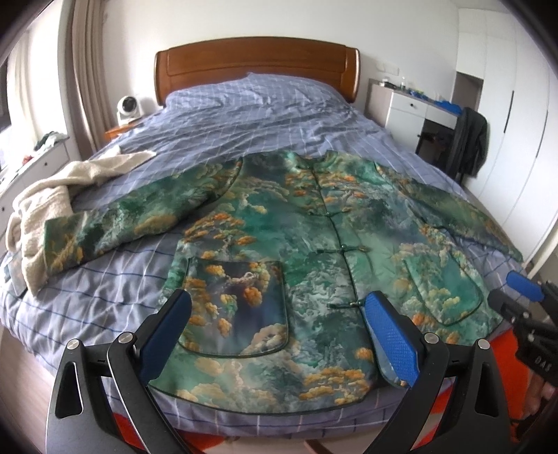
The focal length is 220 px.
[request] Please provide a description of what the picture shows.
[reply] A green garment with an orange floral or cloud-like pattern is spread out on a bed with dark striped bedding, with two blue and black gripper fingers in the foreground.
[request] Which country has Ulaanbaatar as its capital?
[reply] Mongolia.
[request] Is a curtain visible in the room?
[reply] Yes, at the upper left.
[request] What is the depth value of point (289,256)? I need it in mm. Return JSON.
[reply] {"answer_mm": 320}
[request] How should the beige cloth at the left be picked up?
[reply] Grasp a loose fold gently and lift it slowly so that it does not snag or drag the fabric beneath it.
[request] Which one is less deep in the scene, point (166,99) or the bed at (265,115)? Return JSON.
[reply] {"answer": "bed at (265,115)"}
